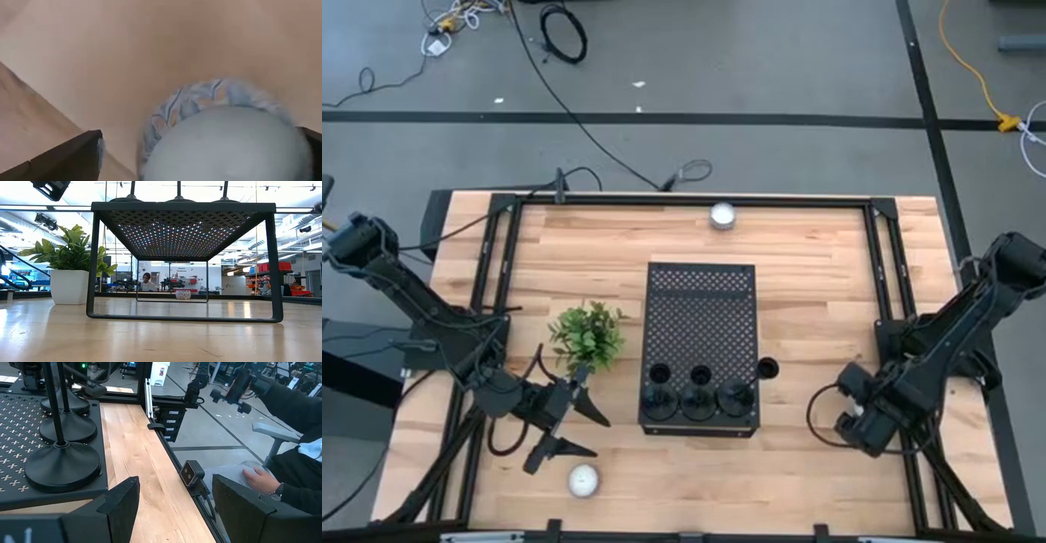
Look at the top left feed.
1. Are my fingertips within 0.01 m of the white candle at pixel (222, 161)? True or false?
False.
